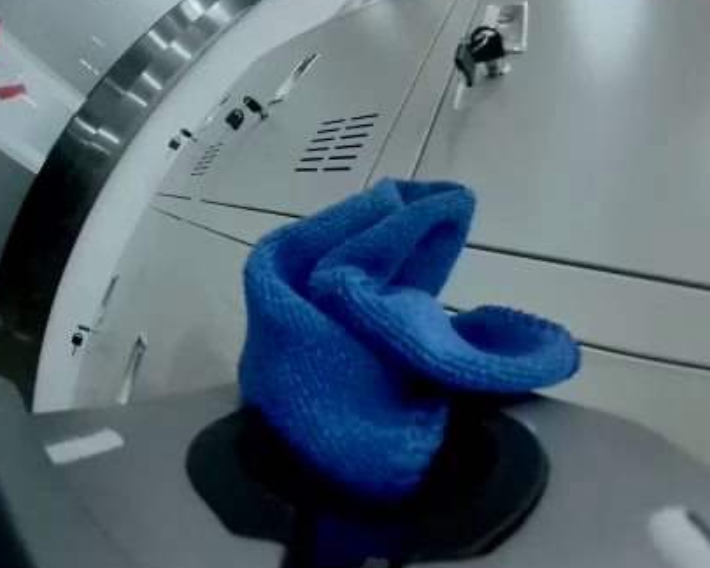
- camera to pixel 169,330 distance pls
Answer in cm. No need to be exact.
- 24 cm.
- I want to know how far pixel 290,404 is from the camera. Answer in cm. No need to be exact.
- 6 cm.
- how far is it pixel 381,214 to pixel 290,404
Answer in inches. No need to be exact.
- 2 in.
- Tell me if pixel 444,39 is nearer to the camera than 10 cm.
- No.
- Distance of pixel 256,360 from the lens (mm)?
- 68 mm.
